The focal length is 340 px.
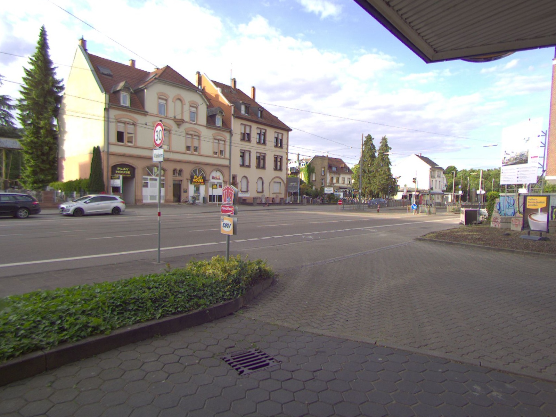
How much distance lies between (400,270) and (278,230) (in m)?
8.61

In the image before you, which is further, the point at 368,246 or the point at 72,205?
the point at 72,205

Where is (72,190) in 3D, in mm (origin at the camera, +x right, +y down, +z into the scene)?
(-20400, -1730, 33605)

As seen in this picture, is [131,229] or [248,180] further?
[248,180]

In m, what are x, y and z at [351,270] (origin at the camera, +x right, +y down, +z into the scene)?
(1.67, 1.37, 7.86)

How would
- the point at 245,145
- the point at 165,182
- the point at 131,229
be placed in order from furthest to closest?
1. the point at 245,145
2. the point at 165,182
3. the point at 131,229

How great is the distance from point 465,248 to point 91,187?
31.0m

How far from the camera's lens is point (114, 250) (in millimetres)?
10148

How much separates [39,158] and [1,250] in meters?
36.5

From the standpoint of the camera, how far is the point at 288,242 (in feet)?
41.8

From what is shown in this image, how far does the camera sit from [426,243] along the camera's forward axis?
1237cm

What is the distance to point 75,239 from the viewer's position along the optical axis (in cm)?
1130

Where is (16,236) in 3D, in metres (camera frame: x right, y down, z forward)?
(-9.03, 0.91, 11.65)

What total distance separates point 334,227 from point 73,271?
13651 millimetres

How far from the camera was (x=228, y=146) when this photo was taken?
1745 inches

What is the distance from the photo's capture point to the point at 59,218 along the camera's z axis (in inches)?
751

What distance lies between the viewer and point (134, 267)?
24.7 feet

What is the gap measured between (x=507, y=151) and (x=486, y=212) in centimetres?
540

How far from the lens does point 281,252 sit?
10.3 meters

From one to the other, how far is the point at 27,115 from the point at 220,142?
21.6 metres

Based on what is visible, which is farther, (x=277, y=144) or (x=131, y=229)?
(x=277, y=144)

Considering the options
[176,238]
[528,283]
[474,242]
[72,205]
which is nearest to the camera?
[528,283]

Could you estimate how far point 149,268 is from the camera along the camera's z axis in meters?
7.51
